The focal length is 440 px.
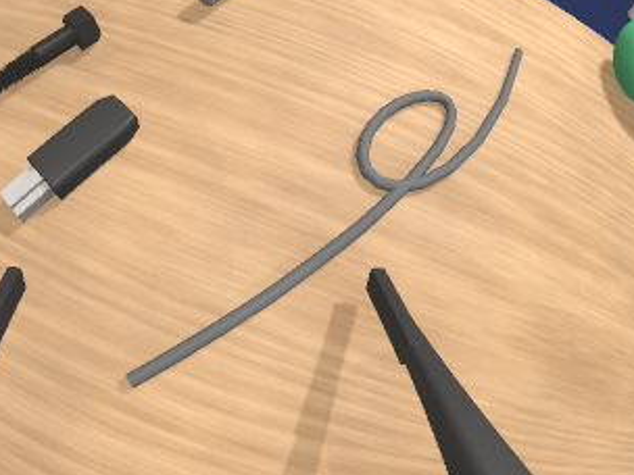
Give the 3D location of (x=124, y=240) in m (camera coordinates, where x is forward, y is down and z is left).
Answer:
(0.135, 0.002, 0.063)

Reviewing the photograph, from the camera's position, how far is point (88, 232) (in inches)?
5.19

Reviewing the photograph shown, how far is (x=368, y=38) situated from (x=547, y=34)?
135 mm

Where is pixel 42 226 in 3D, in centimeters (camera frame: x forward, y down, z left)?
(12.7, -0.2, 9.1)

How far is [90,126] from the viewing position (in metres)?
0.13

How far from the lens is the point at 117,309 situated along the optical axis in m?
0.13

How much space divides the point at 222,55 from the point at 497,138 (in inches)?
5.08

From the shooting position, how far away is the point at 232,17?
171 millimetres

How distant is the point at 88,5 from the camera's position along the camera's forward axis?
154 mm

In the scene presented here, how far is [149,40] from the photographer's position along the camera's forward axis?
0.16 m

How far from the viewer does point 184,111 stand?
15.3 cm

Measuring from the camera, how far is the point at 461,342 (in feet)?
0.52

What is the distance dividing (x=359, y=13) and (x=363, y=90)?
1.80 inches
